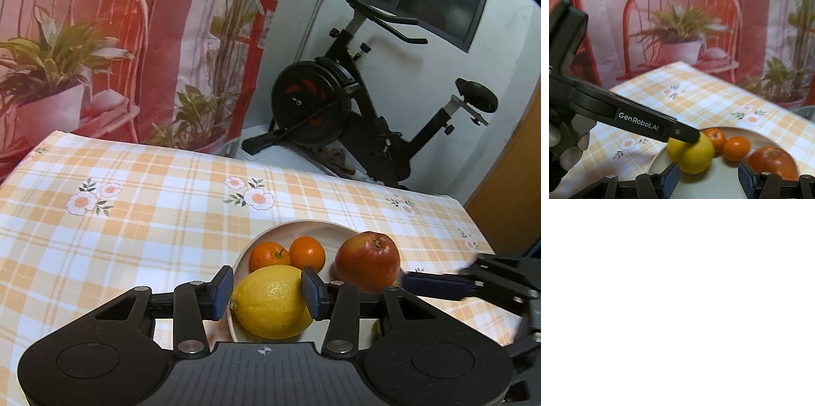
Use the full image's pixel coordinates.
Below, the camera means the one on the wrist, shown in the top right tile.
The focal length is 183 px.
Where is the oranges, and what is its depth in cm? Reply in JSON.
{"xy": [736, 148], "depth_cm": 24.0}
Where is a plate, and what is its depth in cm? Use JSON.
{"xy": [717, 193], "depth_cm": 21.8}
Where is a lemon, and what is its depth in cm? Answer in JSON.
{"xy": [697, 154], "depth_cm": 21.5}
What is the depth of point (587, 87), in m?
0.104
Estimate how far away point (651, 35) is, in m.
0.539
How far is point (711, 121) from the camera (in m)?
0.340
